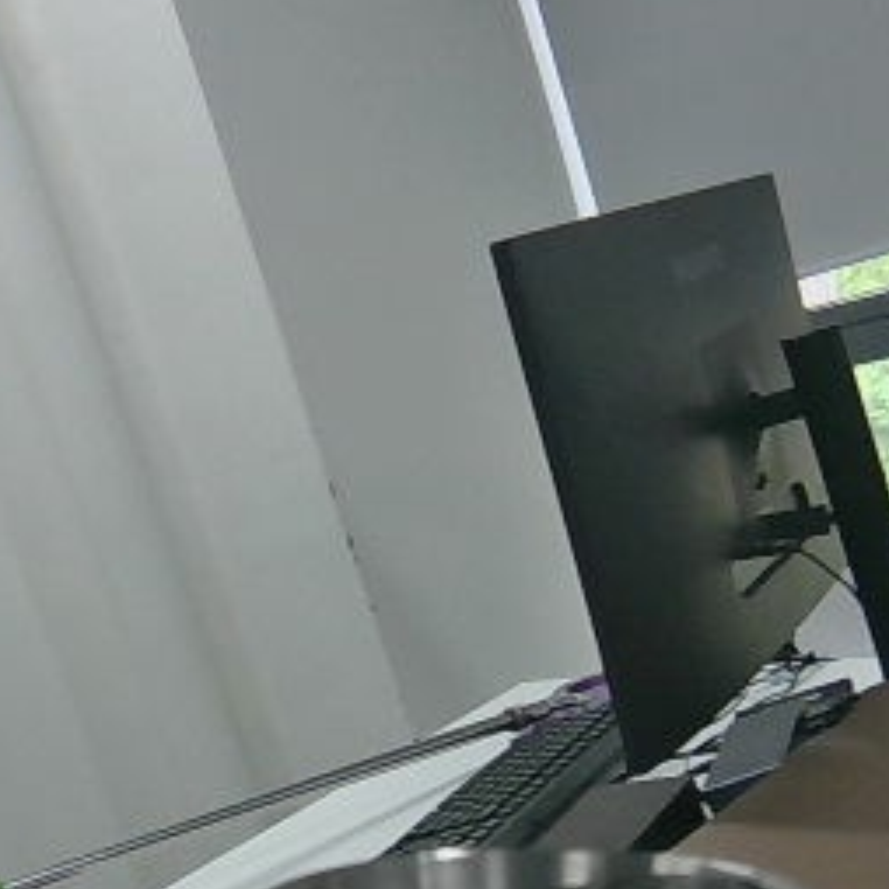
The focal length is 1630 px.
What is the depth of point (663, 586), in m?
0.99
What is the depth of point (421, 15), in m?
2.72
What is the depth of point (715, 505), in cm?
108.0
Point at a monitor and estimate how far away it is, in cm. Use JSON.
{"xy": [708, 449], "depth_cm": 108.4}
